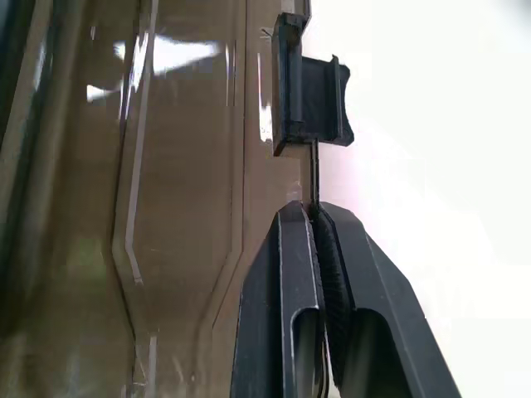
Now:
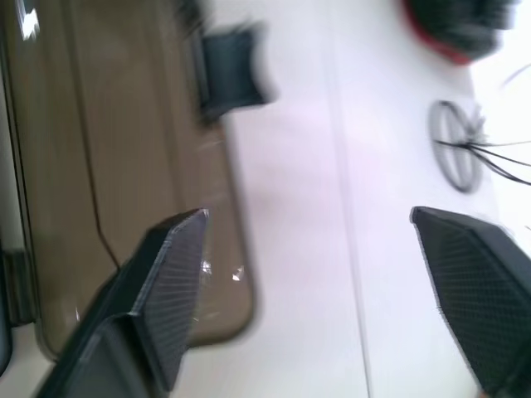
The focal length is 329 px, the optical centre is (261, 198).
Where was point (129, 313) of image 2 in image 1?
on the gripper
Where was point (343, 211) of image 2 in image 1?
[452, 205]
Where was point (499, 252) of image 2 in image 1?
on the gripper
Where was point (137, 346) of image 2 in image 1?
on the gripper
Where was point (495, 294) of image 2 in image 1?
on the gripper
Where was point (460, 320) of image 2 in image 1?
on the gripper
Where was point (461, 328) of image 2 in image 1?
on the gripper
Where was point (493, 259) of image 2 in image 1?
on the gripper
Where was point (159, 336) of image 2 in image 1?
on the gripper
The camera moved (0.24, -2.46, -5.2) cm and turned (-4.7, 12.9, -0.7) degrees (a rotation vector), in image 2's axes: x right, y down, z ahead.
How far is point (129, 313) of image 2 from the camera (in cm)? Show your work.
Same point in image 1: it moves with the camera, so can't triangulate
Depth by eye ≈ 5.6 cm
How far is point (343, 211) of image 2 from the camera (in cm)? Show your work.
Same point in image 1: (452, 205)
Lens distortion: small
Corrected for the turn = (452, 205) rotated by (4.7, -12.9, 0.7) degrees = (363, 180)
Shift in y = 180 − 211 = -31 px
Pixels from centre = 180 − 198 = -18 px
Depth = (focal length × move down − pixels from centre × move ahead) / shift = (329 × (-2.46) − (-18) × (-5.2)) / (-31) = (-809.34 − 93.6) / (-31) = -902.94 / (-31) = 29.1 cm
